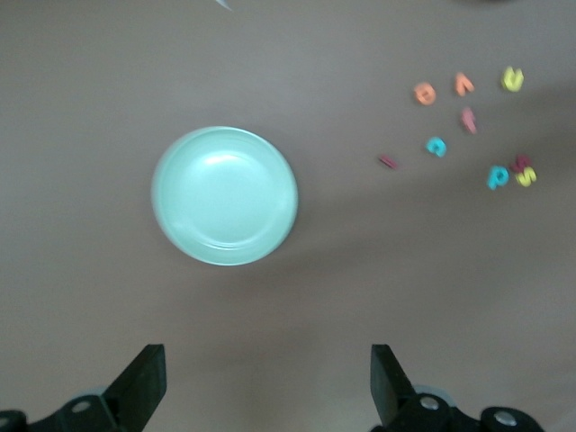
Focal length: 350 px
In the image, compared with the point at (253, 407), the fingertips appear higher.
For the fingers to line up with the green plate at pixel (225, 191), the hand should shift 86mm to the left.
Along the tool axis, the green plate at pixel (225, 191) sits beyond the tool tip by 354mm.
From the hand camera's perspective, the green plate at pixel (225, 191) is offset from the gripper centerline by 74mm up.
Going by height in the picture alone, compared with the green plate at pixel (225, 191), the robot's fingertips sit lower.
